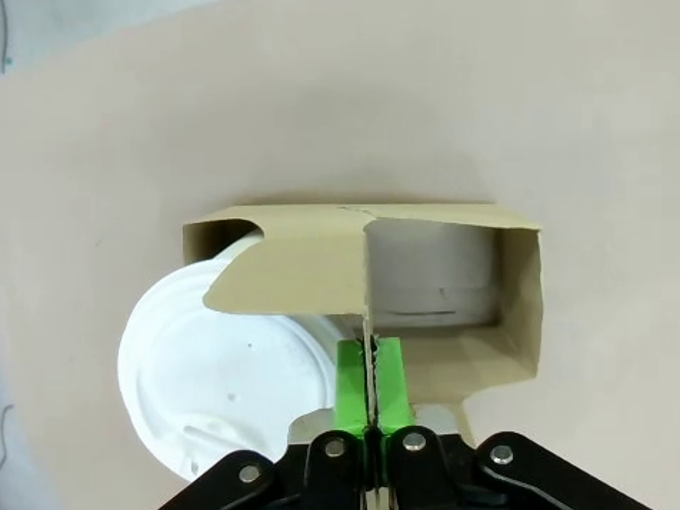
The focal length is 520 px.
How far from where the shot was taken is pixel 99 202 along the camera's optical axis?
350mm

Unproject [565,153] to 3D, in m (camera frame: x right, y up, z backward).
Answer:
(0.153, 0.069, -0.325)

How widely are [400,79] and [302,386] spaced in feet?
0.743

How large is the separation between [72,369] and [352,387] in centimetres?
32.8

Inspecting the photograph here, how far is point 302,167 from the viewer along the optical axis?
337 millimetres

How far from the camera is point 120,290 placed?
35.8cm

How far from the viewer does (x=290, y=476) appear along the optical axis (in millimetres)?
104

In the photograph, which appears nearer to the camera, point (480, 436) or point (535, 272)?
point (535, 272)

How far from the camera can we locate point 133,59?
0.333 meters

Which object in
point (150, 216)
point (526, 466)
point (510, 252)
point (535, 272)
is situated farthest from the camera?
point (150, 216)

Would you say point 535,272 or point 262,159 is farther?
point 262,159

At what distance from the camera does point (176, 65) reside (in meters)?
0.332

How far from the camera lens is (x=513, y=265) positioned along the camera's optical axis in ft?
1.025

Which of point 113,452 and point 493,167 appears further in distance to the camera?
point 113,452

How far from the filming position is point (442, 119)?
12.88 inches

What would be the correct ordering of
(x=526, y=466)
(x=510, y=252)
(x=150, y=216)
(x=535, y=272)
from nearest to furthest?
1. (x=526, y=466)
2. (x=535, y=272)
3. (x=510, y=252)
4. (x=150, y=216)

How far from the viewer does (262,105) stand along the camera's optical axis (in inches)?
13.11

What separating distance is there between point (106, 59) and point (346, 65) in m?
0.176

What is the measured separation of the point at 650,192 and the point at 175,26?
0.358 meters

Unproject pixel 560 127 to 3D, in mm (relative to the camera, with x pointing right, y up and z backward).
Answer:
(149, 86, -322)

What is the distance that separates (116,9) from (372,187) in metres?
1.264

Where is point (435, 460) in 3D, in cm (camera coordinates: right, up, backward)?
(1.9, -4.2, -9.8)

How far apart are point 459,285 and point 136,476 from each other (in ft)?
0.982
